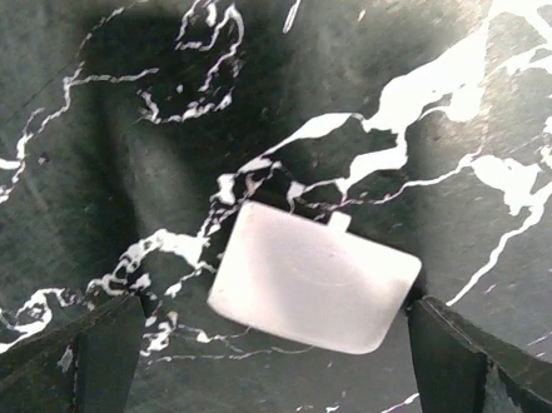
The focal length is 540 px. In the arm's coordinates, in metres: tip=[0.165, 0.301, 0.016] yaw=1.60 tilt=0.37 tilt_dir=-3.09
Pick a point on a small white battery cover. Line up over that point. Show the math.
Small white battery cover: at (313, 285)
Going straight down, the gripper lands at: (272, 306)
Offset right in the image ≈ 0.011 m
Offset up in the image ≈ 0.008 m
Image right, in the arm's axes = (cos(yaw), sin(yaw)) = (cos(1.60), sin(1.60)) = (-0.029, 1.000)
Image up, in the arm's axes = (-sin(yaw), cos(yaw)) = (-1.000, -0.029)
Move = offset right × image right + offset up × image up = 0.011 × (-0.029, 1.000) + 0.008 × (-1.000, -0.029) = (-0.008, 0.011) m
Target = tip + move = (0.165, 0.301) + (-0.008, 0.011) = (0.157, 0.312) m
Length of the move = √((-0.008)² + 0.011²) = 0.014 m
Lined up already (within 0.02 m)? 0.014 < 0.02, so yes
